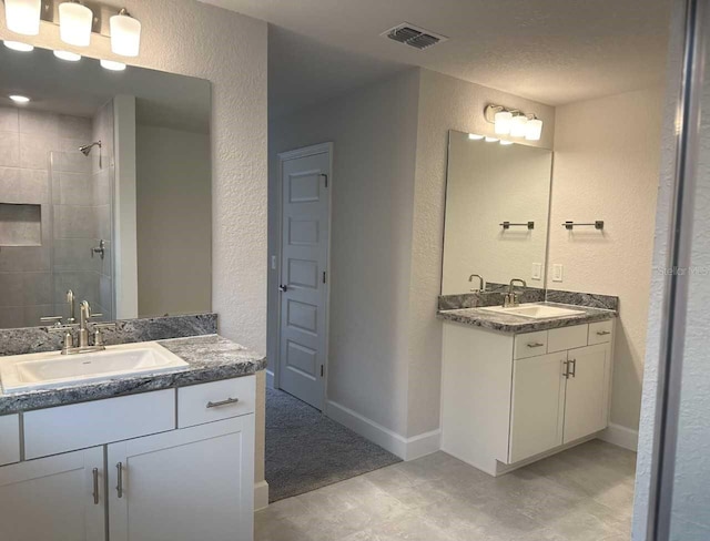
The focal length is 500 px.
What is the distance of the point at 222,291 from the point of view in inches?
89.0

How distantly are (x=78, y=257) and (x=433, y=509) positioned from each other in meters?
1.98

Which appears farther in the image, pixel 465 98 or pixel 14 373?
pixel 465 98

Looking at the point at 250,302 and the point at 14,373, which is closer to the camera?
the point at 14,373

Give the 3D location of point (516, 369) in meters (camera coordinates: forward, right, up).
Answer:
(2.70, 0.88, -0.54)

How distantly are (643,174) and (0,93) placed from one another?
336 cm

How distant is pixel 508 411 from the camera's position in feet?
8.91

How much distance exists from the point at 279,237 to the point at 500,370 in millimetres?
2168

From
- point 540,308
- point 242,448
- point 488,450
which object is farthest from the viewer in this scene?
point 540,308

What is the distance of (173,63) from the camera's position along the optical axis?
205cm

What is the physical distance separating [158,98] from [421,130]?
57.6 inches

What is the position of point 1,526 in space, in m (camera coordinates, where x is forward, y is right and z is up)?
(1.36, -0.97, -0.70)

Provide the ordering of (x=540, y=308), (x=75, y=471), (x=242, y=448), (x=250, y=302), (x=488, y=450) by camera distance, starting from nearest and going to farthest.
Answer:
(x=75, y=471) → (x=242, y=448) → (x=250, y=302) → (x=488, y=450) → (x=540, y=308)

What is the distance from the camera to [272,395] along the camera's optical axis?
409 centimetres

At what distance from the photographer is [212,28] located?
2.11m

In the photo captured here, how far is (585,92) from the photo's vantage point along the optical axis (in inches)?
127

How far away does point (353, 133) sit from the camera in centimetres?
335

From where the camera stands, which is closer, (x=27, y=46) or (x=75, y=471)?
(x=75, y=471)

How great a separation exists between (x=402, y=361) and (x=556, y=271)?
56.0 inches

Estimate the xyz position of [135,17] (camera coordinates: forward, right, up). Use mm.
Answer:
(1937, -856, 991)

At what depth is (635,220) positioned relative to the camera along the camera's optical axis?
3.15m

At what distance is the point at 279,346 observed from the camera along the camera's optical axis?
13.8 feet

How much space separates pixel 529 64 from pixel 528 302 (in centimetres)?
164
